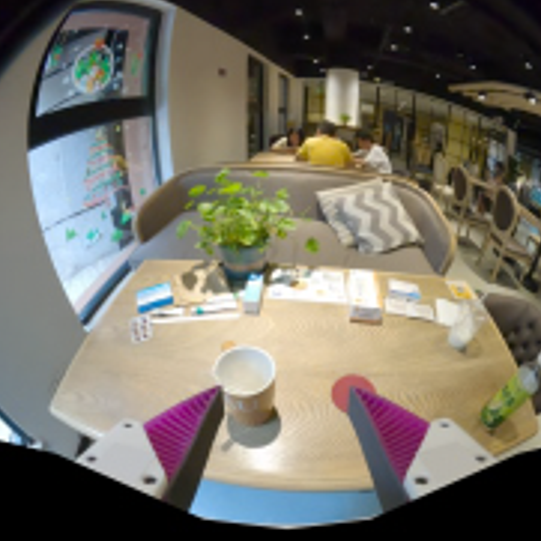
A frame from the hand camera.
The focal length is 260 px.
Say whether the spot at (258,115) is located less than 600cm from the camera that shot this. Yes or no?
Yes.

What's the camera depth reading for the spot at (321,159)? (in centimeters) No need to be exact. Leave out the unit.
221

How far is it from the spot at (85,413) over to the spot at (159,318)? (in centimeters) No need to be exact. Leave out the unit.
32

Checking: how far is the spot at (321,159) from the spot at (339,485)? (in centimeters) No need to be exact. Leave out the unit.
237

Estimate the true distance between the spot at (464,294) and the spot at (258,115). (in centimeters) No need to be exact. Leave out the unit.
444

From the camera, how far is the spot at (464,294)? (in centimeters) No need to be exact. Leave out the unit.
69

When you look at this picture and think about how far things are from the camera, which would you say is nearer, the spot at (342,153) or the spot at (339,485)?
spot at (339,485)

